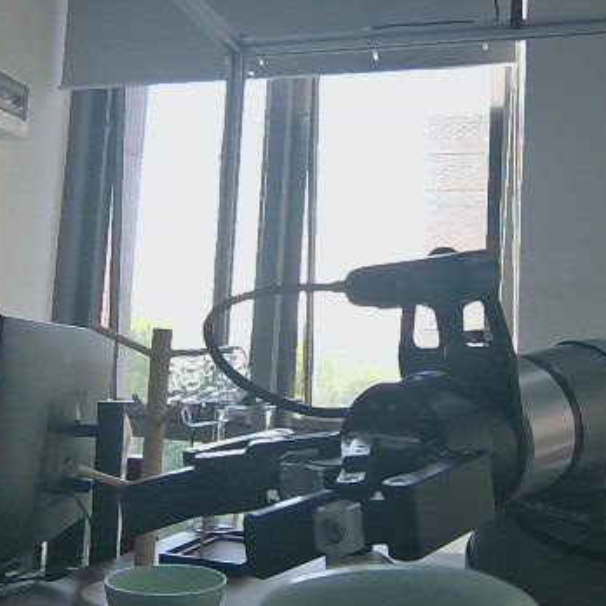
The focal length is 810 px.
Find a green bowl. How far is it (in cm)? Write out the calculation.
Position in the image: (159, 599)
Endpoints: (108, 603), (218, 603)
Size in pixels = 218 − 108 = 110 px
Real size ≈ 11.5 cm
Distance = focal length × real size / size in pixels = 810 × 11.5 / 110 = 84.7 cm
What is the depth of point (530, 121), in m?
2.59
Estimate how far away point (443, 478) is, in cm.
33.1
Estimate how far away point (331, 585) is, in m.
0.14
